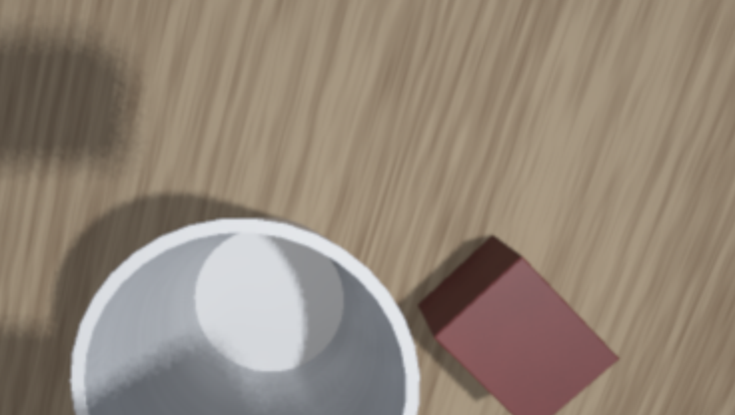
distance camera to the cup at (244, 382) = 24.8 cm
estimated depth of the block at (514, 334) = 22.5 cm
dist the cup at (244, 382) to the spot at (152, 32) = 12.0 cm
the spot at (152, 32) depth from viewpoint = 24.6 cm
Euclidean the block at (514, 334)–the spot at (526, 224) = 5.0 cm
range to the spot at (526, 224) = 26.2 cm
